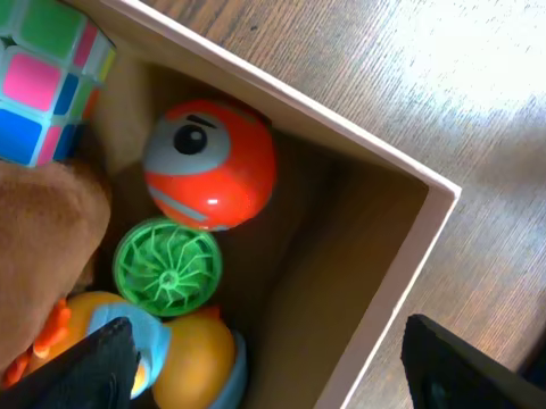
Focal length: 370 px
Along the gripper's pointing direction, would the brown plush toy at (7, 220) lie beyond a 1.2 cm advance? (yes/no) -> Yes.
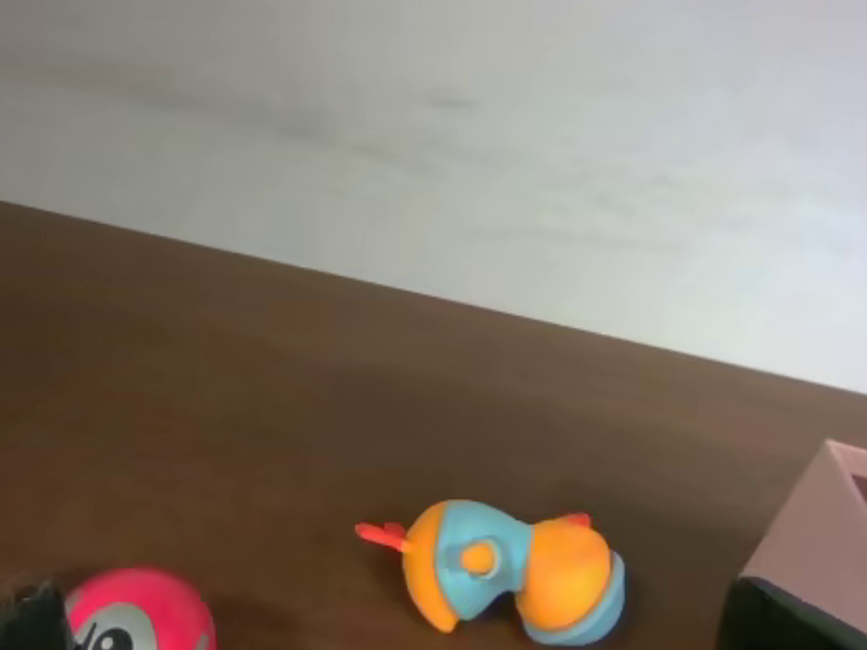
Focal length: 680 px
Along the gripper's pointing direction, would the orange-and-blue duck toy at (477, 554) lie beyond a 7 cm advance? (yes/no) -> Yes.
